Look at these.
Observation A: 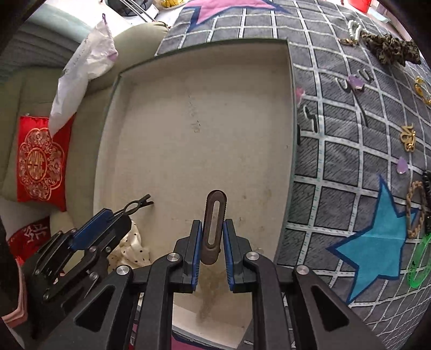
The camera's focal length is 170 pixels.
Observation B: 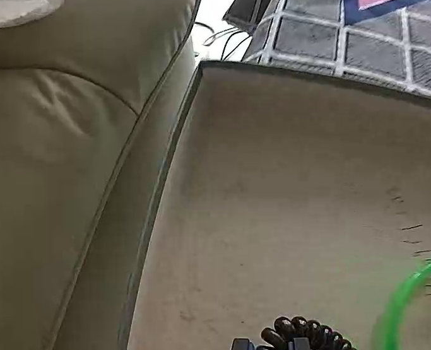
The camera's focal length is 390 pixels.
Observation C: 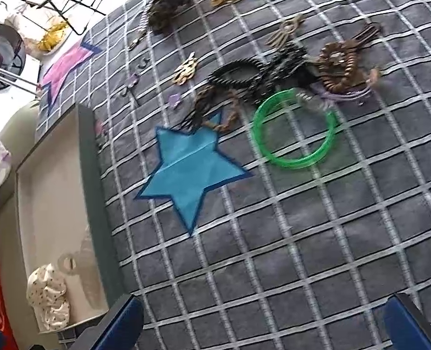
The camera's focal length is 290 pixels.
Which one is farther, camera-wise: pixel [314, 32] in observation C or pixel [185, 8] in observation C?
Pixel [185, 8] in observation C
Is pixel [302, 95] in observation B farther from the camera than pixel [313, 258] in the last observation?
No
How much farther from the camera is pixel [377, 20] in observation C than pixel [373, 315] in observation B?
4.1 inches
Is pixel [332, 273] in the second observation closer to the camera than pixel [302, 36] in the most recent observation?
Yes
